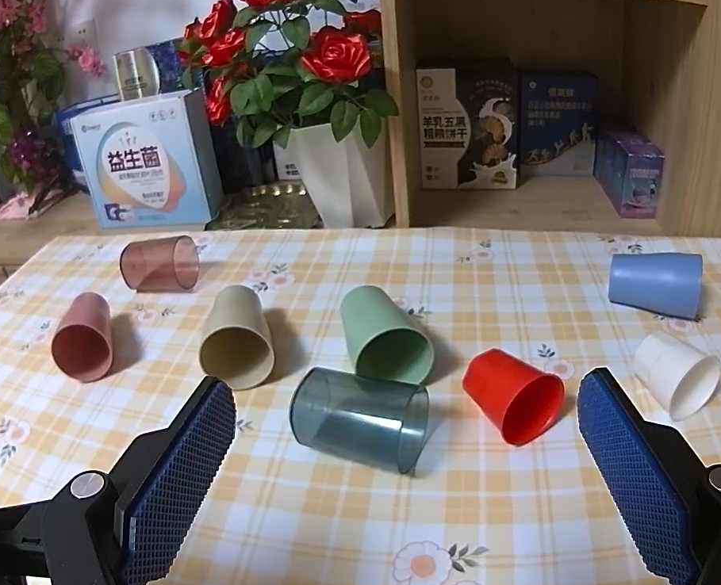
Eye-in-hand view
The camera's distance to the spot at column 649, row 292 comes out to 462mm.
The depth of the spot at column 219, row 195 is 878mm.
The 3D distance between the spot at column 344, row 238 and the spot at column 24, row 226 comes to 865mm.
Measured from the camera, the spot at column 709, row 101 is 494mm away.
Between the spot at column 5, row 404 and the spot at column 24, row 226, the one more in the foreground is the spot at column 5, row 404.
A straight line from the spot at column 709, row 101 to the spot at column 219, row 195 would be 824mm long.
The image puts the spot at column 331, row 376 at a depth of 374mm.
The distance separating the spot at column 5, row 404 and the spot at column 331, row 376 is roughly 409mm.
